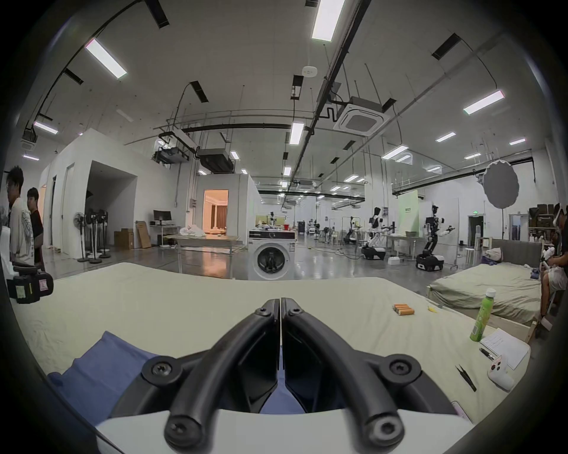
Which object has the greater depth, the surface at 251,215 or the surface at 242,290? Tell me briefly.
The surface at 251,215 lies farther out.
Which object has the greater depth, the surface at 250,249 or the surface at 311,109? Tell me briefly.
The surface at 311,109 lies farther out.
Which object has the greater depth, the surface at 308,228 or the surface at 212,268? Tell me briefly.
The surface at 308,228 lies farther out.
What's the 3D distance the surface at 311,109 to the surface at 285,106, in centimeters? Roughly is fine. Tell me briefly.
My estimate is 95 cm.
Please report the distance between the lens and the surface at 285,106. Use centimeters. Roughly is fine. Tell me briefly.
Depth: 504 cm.
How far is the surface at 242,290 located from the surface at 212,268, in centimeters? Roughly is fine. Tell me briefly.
Approximately 263 cm.
